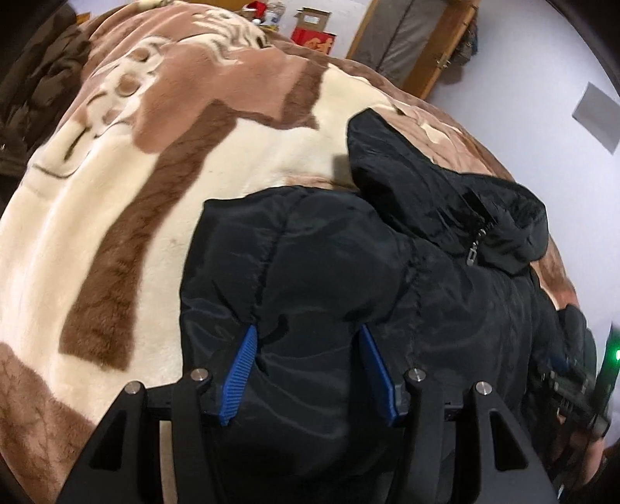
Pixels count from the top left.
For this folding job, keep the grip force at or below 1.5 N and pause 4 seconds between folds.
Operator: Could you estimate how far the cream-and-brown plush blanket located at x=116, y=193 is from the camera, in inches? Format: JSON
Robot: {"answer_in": 7}
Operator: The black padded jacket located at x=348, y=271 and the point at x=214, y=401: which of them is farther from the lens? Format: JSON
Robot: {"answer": "black padded jacket located at x=348, y=271"}
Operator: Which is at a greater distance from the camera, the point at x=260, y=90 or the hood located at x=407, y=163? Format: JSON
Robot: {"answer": "point at x=260, y=90"}
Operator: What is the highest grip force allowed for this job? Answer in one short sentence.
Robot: The highest grip force allowed is 1.5 N.
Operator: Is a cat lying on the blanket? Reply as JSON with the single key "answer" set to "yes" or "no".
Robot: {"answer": "no"}
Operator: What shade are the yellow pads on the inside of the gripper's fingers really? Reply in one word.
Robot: Blue
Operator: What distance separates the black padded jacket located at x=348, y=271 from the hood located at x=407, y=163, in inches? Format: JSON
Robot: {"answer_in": 6}
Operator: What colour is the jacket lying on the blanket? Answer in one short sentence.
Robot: The jacket is black.
